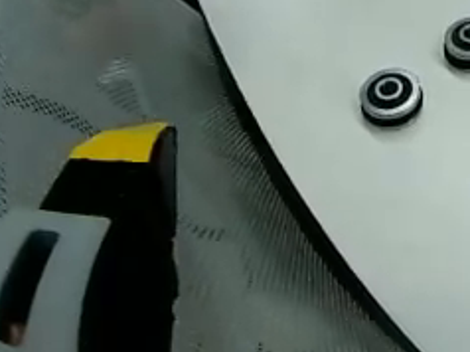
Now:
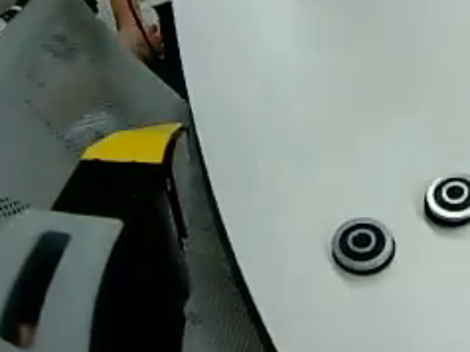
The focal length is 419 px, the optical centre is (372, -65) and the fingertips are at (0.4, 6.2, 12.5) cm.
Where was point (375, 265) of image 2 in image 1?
[403, 113]
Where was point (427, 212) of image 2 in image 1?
[447, 57]
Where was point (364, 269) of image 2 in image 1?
[393, 119]
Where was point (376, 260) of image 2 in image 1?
[404, 106]
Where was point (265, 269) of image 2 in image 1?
[293, 145]
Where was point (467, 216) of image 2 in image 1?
out of view
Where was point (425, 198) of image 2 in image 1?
[444, 44]
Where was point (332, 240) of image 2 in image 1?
[360, 93]
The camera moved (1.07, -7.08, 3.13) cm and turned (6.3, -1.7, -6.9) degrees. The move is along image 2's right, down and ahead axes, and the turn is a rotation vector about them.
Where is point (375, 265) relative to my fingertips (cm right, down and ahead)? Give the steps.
Match in image 1: (403, 113)
Lens distortion: too large to triangulate
Estimated depth ≈ 21.0 cm
Right of the camera ≈ 0.2 cm
Down from the camera ≈ 21.4 cm
Offset = (right, down, depth) − fingertips = (0.2, 21.4, 21.0) − (0.4, 6.2, 12.5) = (-0.2, 15.2, 8.5) cm
Between the fingers? no
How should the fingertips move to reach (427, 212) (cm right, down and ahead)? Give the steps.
Match in image 1: (447, 57)
Lens distortion: too large to triangulate
Estimated depth ≈ 25.6 cm
Right of the camera ≈ 4.0 cm
Down from the camera ≈ 20.2 cm
Offset = (right, down, depth) − fingertips = (4.0, 20.2, 25.6) − (0.4, 6.2, 12.5) = (3.6, 14.0, 13.1) cm
Between the fingers? no
